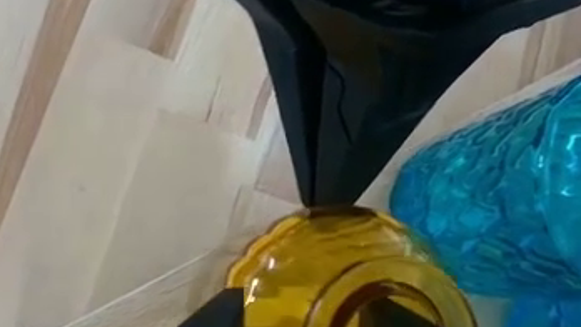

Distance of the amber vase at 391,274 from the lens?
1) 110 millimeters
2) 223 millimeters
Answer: 1
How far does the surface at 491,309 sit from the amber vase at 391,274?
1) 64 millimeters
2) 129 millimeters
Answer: 2
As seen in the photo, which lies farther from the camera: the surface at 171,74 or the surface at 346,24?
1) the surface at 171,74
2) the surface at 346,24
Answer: 1
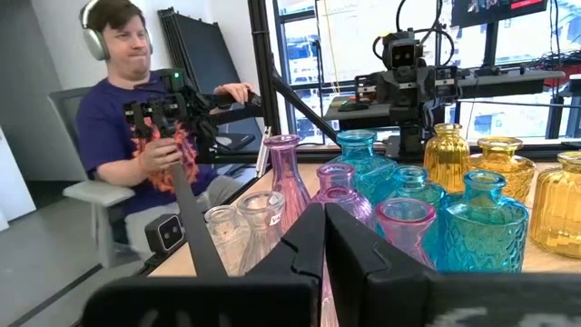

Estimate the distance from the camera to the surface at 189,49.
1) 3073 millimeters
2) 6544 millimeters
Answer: 1
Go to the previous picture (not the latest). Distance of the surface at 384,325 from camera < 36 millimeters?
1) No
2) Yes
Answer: 1
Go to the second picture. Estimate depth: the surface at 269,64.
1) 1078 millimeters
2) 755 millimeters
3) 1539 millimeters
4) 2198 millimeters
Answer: 2
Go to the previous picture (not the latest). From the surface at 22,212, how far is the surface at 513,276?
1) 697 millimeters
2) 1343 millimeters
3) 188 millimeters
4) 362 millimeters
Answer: 3
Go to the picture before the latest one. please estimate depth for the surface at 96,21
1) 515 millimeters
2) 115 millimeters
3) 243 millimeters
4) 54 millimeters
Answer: 3
